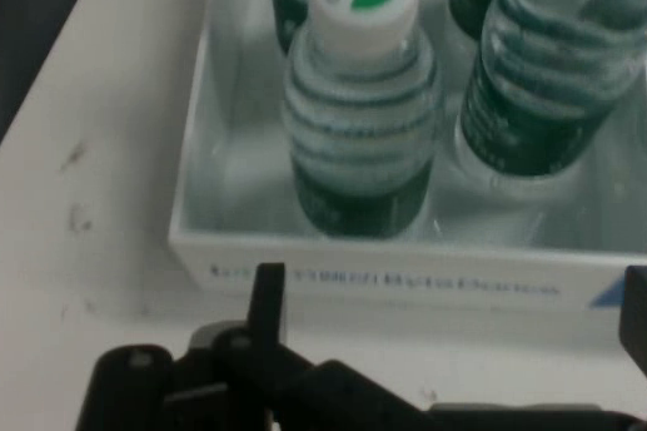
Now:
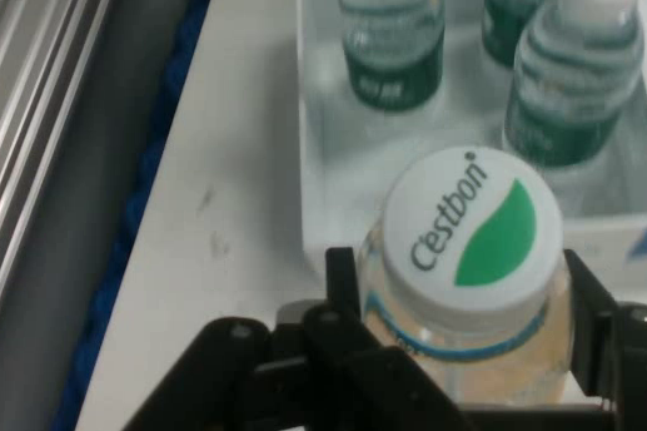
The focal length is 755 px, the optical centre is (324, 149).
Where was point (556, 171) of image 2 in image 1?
[515, 179]
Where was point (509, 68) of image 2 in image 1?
[477, 36]
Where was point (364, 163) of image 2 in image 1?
[281, 137]
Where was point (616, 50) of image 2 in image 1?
[625, 15]
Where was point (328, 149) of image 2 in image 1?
[238, 114]
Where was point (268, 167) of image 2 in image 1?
[159, 126]
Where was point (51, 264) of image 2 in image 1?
out of view
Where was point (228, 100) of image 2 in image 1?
[124, 37]
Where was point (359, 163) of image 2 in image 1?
[274, 137]
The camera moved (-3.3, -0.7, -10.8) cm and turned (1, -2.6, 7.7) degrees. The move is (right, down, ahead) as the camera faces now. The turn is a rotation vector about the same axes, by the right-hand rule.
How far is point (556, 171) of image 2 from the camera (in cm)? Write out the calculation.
In image 1: (515, 179)
Lens distortion: small
With the camera's turn undone = (515, 179) rotated by (-1, 2.6, -7.7) degrees = (555, 164)
Disparity in y = 164 - 171 = -7 px, too small to triangulate
Estimated depth ~ 45.4 cm
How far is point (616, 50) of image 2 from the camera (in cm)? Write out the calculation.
In image 1: (625, 15)
Lens distortion: small
With the camera's turn undone = (625, 15) rotated by (-1, 2.6, -7.7) degrees = (644, -16)
Disparity in y = -16 - 50 = -66 px
Pixels from centre = -16 - 149 = -165 px
Depth = (focal length * move down - pixels from centre * move ahead) / disparity = (755 * (-0.7) - (-165) * (-10.8)) / (-66) = (-528.5 - 1782) / (-66) = -2310.5 / (-66) = 35.0 cm
